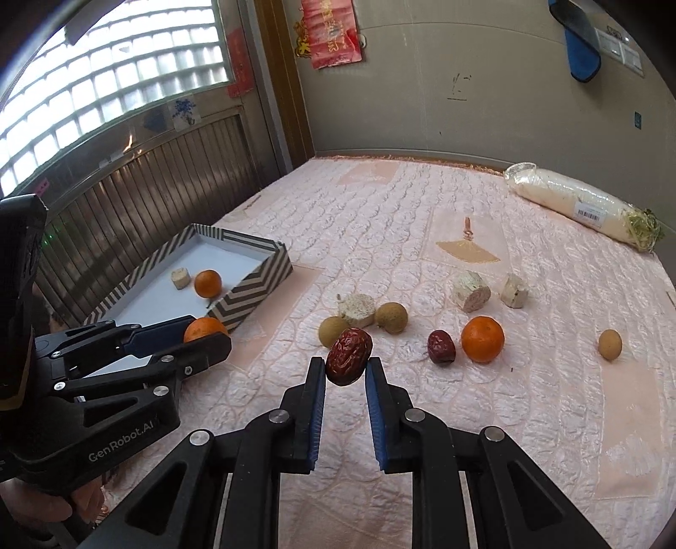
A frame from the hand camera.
[request] Using only one horizontal arrow key, which one, left or right, walks a crosshair from the red date onto the tangerine at (482, 339)?
[reply] right
[request] If x were measured leftward from the right edge, which of the tangerine at (482, 339) and the image centre would have the higher x, the centre or the object?
[reply] the centre
